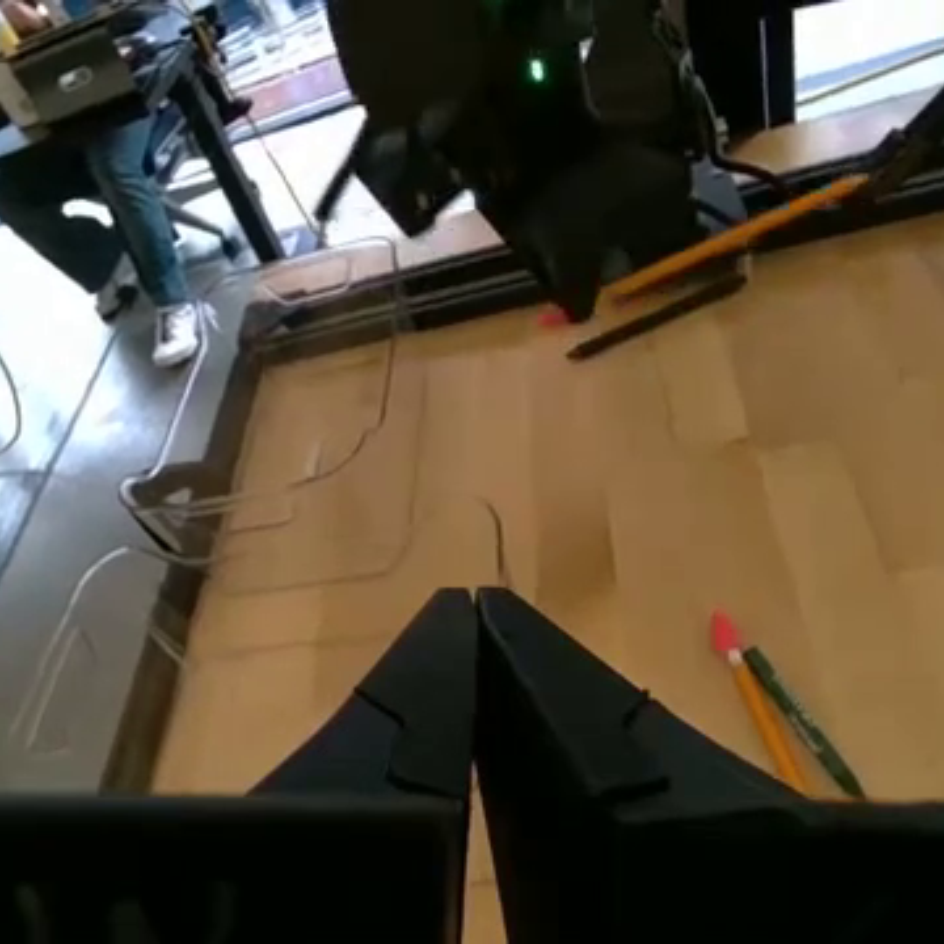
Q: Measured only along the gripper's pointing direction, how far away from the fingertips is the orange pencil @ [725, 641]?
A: 11.6 in
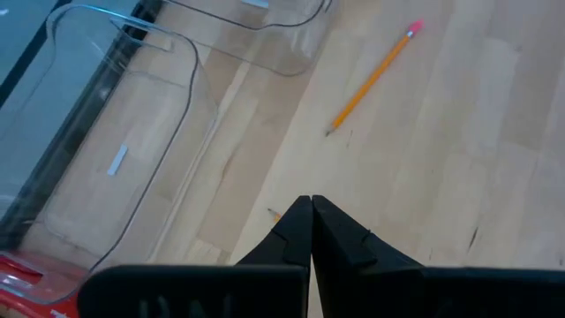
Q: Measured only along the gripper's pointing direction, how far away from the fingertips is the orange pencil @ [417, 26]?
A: 12.6 in
